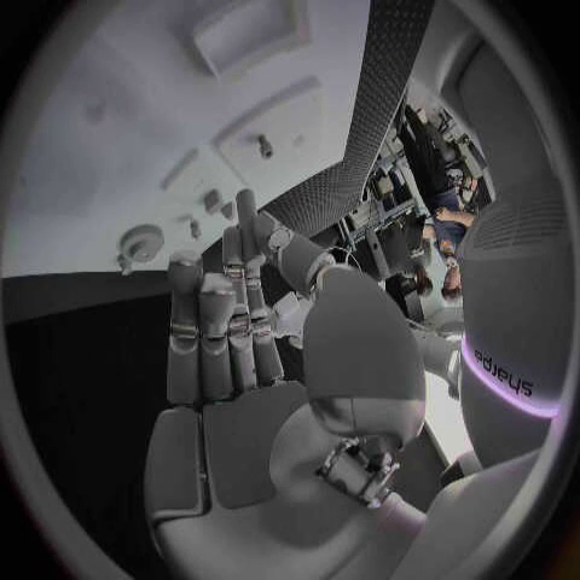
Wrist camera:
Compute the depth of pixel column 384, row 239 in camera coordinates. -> Roughly 113.7 centimetres from the viewpoint.
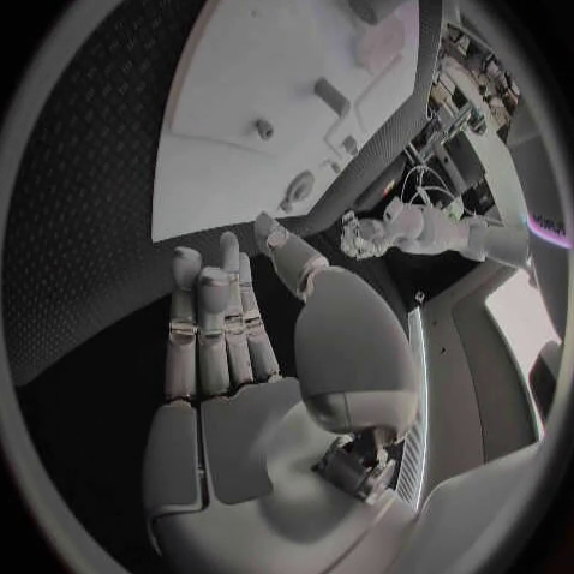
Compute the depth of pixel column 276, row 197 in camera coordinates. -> Roughly 26.7 centimetres from the viewpoint.
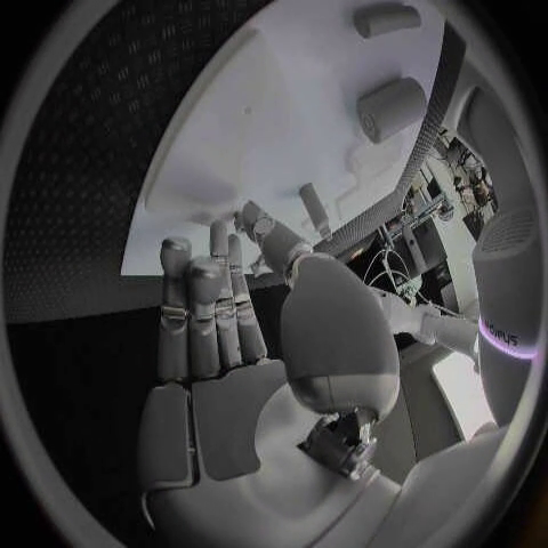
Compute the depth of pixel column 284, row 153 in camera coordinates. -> Roughly 10.5 centimetres from the viewpoint.
